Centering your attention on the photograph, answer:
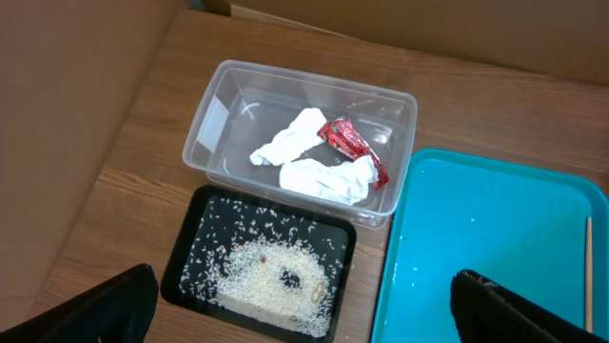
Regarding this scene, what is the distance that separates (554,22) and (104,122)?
0.753 meters

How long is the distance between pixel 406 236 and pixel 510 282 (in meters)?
0.160

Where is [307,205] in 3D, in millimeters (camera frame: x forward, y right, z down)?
(504, 3, 54)

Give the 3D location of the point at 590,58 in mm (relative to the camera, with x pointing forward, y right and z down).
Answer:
(490, 454, -181)

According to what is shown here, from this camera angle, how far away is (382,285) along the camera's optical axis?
466mm

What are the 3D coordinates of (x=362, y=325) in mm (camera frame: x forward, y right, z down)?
(459, 83, 229)

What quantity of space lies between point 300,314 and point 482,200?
1.111 feet

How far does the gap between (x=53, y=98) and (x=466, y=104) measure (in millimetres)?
673

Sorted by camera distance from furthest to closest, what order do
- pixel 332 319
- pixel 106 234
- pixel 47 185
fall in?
pixel 106 234
pixel 47 185
pixel 332 319

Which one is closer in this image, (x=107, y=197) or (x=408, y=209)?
(x=408, y=209)

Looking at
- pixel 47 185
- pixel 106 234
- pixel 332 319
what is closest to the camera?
pixel 332 319

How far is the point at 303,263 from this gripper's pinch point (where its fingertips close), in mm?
409

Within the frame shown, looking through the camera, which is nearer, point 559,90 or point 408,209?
point 408,209

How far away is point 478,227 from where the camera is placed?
0.481 metres

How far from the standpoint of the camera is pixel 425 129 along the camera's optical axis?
54.0 centimetres

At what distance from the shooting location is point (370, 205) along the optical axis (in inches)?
19.67

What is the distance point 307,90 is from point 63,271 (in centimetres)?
51.8

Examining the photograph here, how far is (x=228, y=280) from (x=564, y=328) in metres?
0.486

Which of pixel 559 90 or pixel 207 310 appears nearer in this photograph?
pixel 207 310

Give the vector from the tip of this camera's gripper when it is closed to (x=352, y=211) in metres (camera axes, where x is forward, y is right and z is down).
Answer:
(0.368, 0.070, 0.025)

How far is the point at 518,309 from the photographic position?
2.70 inches

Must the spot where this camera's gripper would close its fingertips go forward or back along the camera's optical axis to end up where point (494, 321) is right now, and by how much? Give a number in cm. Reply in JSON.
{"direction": "back", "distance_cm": 2.0}

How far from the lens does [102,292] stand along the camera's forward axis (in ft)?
0.237

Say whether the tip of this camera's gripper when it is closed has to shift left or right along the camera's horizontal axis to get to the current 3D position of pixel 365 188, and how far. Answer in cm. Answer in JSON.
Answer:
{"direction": "right", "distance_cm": 9.3}

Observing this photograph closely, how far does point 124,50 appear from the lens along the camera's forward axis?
22.15 inches

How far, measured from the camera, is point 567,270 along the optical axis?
1.482 ft

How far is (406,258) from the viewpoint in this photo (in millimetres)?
477
